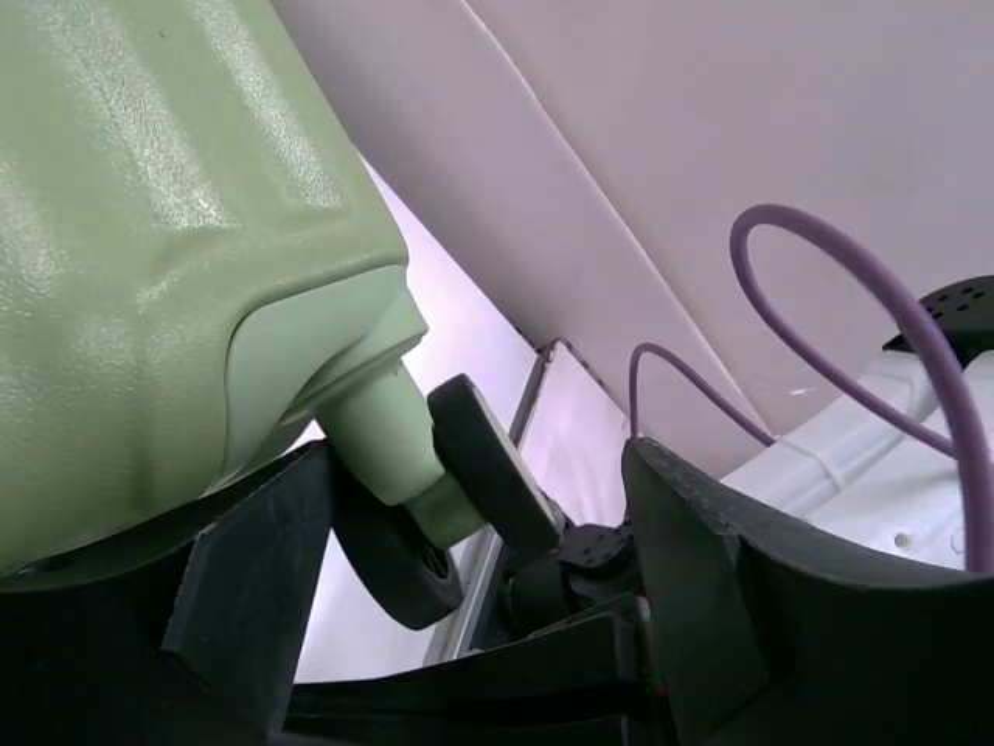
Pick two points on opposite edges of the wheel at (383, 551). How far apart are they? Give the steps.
Actual size ~ 2.0 cm
Endpoints: (359, 576), (414, 521)
Apparent size = sqrt((414 - 359)**2 + (576 - 521)**2) = 78 px
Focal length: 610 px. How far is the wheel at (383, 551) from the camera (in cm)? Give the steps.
Depth = focal length * actual size / apparent size = 610 * 2.0 / 78 = 15.6 cm
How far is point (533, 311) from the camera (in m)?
0.654
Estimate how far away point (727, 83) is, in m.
0.474
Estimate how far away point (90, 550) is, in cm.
7.9
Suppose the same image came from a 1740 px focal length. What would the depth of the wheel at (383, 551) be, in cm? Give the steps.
Depth = focal length * actual size / apparent size = 1740 * 2.0 / 78 = 44.6 cm
